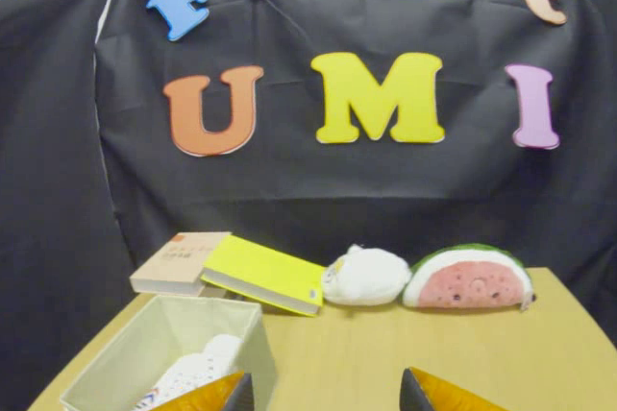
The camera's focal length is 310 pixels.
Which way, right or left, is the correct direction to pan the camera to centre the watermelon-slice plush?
right
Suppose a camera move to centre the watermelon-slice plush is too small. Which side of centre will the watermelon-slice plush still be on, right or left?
right
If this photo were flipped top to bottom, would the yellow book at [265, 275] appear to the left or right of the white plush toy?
left
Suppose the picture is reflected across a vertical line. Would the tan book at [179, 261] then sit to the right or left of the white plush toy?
right
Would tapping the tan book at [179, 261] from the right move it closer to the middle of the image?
no
